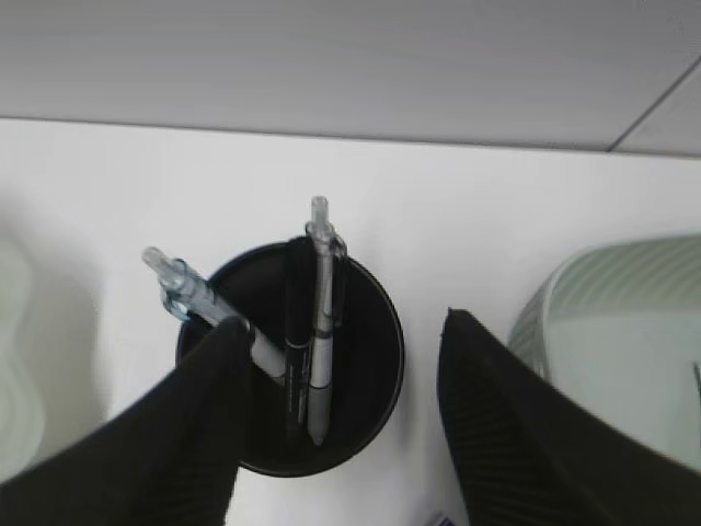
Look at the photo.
Question: I'd like the distance from the camera to the pens at pixel [318, 319]. Measure in cm. Just the number.
Answer: 20.5

Question: I'd like the distance from the camera to the spot at pixel [390, 218]. Measure in cm. Just the number.
Answer: 32.1

Question: I'd like the distance from the camera to the spot at pixel [43, 199]. Measure in cm. Just the number.
Answer: 31.5

Question: I'd like the distance from the camera to the spot at pixel [404, 315]. Measure in cm. Just the number.
Answer: 30.0

Question: I'd like the distance from the camera to the spot at pixel [449, 195]. Measure in cm. Just the number.
Answer: 32.9

